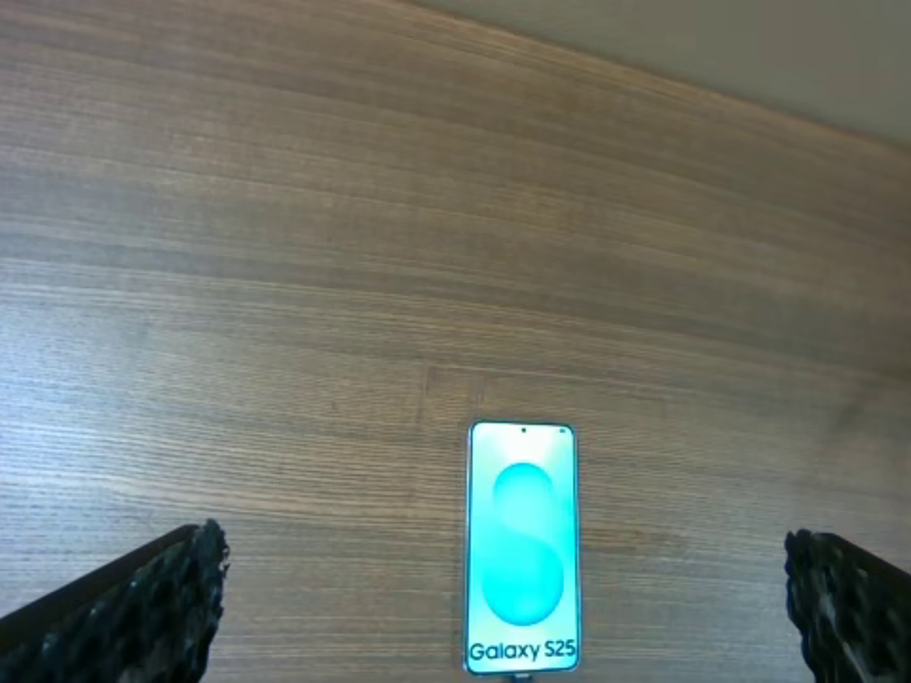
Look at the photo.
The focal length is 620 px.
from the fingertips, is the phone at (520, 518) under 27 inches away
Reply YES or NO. YES
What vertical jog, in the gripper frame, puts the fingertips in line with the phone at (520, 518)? down: 7.5 inches
